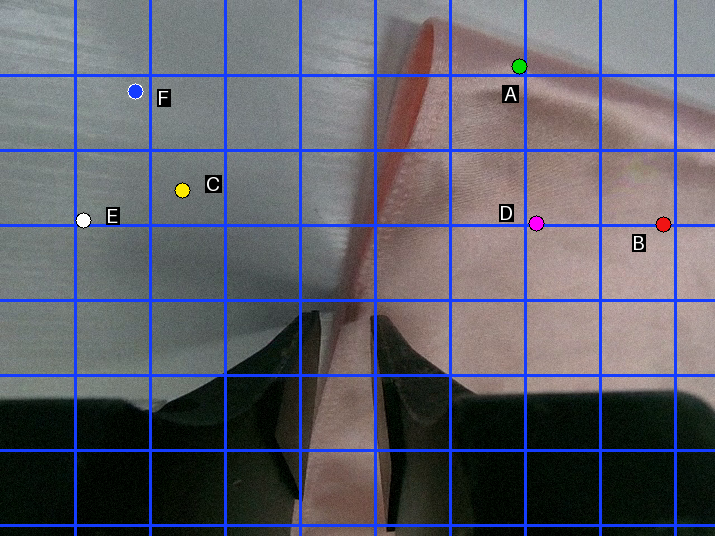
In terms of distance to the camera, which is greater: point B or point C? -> Point B.
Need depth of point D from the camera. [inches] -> 6.5 inches.
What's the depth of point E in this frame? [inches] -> 4.6 inches.
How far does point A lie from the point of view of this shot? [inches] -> 5.3 inches.
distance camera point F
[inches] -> 4.3 inches.
